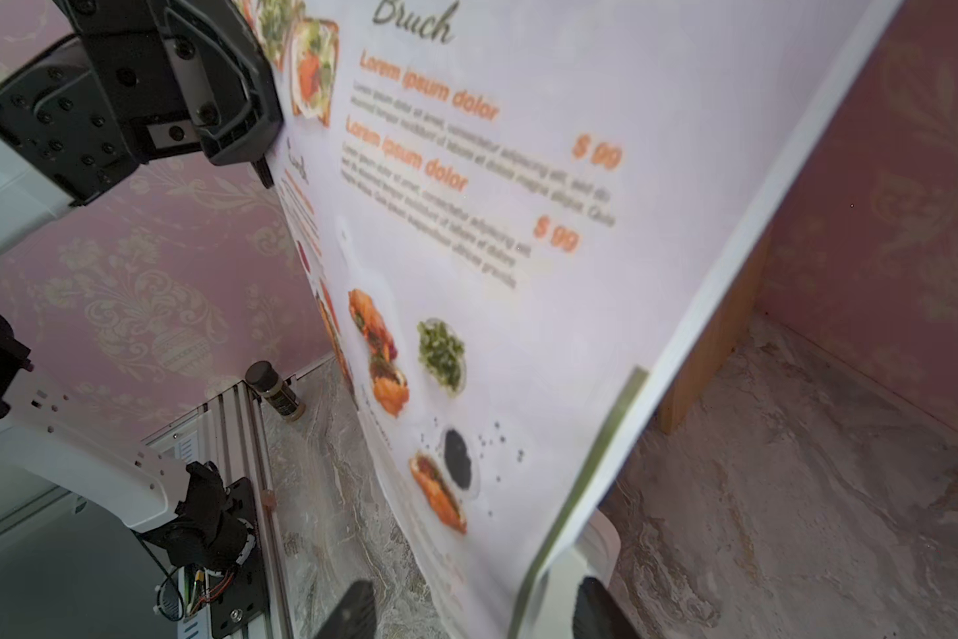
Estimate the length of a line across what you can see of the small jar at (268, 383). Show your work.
True span ≈ 11.0 cm
Opposite edges: (250, 366), (300, 415)
Span in the image = √((300 - 250)² + (415 - 366)²) = 70 px
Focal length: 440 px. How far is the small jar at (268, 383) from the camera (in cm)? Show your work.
Distance from the camera = focal length × true span / span in the image = 440 × 11.0 / 70 = 69.1 cm
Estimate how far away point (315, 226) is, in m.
0.15
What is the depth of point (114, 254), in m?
0.64
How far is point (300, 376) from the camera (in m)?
0.83
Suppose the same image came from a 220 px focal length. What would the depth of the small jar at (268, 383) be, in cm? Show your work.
Distance from the camera = focal length × true span / span in the image = 220 × 11.0 / 70 = 34.6 cm
